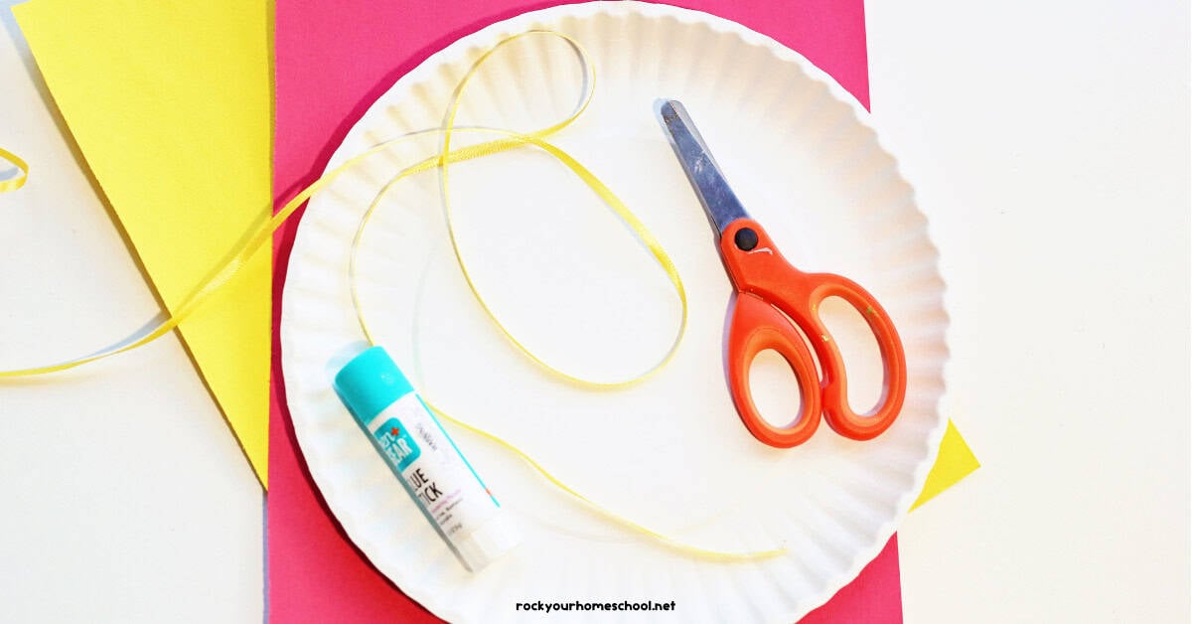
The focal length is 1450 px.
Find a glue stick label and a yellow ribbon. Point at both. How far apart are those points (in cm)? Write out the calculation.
Glue stick label: at (431, 467), depth ≈ 48.7 cm
Yellow ribbon: at (441, 167), depth ≈ 52.4 cm
Offset in the image plane ≈ 10.4 cm
Depth offset = 52.4 - 48.7 = 3.7 cm
Total distance = √(offset in the image plane² + depth offset²) = √(10.4² + 3.7²) = 11.0 cm
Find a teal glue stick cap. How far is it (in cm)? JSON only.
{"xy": [371, 384], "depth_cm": 49.0}
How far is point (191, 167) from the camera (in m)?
0.528
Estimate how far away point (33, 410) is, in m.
0.517
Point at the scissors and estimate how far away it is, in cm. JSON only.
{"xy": [785, 310], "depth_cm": 51.6}
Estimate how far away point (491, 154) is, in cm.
52.7
